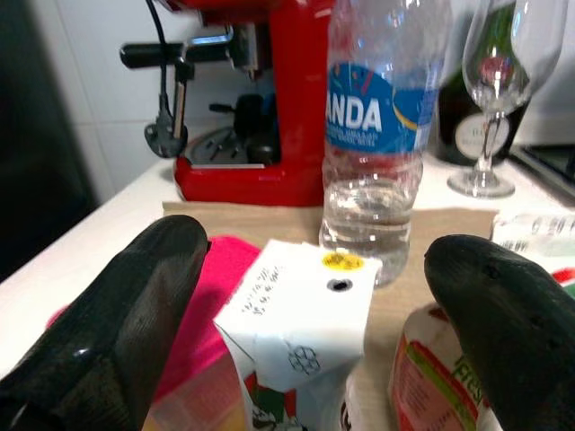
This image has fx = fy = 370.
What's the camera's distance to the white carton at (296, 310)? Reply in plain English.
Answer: Approximately 9.6cm.
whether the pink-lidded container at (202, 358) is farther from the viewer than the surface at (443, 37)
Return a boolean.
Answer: False
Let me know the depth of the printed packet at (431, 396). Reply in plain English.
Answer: Roughly 12.7cm from the viewpoint.
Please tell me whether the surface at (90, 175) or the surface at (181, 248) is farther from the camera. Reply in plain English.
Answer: the surface at (90, 175)
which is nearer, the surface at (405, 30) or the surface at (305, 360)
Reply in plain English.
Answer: The surface at (305, 360) is closer.
